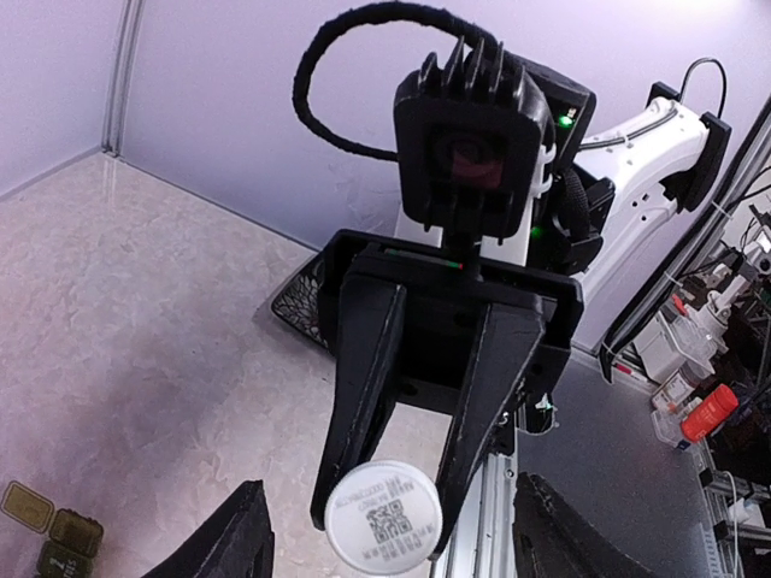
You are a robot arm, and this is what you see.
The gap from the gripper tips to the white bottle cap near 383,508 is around 1.4 centimeters.
